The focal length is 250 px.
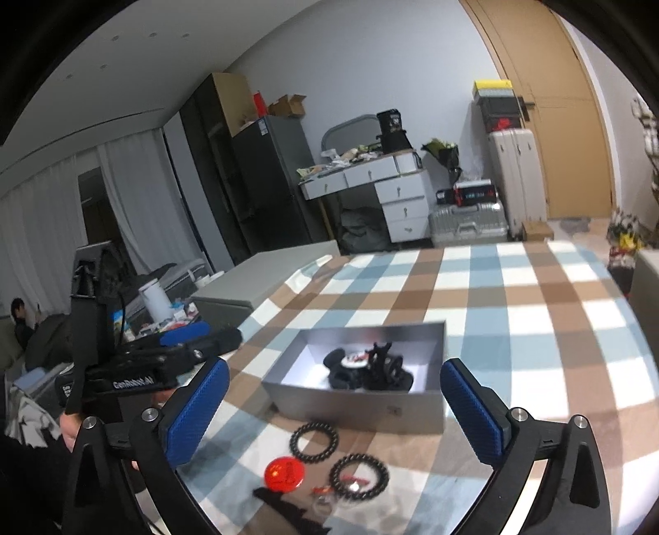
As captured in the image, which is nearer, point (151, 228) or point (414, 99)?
point (414, 99)

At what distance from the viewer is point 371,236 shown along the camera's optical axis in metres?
1.99

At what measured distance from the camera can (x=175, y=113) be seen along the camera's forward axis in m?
2.23

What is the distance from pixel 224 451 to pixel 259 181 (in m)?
2.25

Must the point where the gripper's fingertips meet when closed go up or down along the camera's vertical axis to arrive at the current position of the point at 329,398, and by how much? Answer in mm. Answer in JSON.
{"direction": "down", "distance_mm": 65}

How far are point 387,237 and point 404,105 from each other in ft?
3.79

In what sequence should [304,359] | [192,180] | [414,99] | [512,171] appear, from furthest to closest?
[192,180] > [414,99] > [512,171] > [304,359]

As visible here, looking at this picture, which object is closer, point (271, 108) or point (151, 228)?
point (271, 108)

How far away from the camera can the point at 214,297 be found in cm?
66.6

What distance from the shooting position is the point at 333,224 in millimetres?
2285

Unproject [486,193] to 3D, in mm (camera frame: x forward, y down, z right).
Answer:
(1170, -517, 837)

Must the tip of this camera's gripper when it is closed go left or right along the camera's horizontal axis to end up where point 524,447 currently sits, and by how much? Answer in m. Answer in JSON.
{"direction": "right", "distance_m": 0.053}

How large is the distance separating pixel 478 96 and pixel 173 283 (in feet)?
8.02

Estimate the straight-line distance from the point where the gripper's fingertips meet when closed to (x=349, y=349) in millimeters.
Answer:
184

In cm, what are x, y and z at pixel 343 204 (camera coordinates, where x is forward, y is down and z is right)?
(232.0, -76.8, 7.2)

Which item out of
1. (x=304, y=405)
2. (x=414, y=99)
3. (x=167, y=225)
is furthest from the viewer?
(x=167, y=225)

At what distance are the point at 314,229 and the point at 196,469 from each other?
2.11 metres

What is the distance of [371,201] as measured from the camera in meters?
2.16

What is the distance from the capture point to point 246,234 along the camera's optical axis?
2608 millimetres

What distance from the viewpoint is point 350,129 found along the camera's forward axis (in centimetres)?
189.5

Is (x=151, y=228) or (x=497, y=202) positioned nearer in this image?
(x=497, y=202)

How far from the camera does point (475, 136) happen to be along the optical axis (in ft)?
4.98

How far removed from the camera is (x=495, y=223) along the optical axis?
119.6 cm

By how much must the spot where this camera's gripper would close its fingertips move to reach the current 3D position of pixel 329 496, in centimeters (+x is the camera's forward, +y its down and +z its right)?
(2.9, 14.1, -0.7)

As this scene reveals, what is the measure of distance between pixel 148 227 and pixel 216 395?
139.36 inches

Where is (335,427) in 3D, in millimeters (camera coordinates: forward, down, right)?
(239, 150, -1)

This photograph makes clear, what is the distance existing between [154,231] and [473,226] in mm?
3462
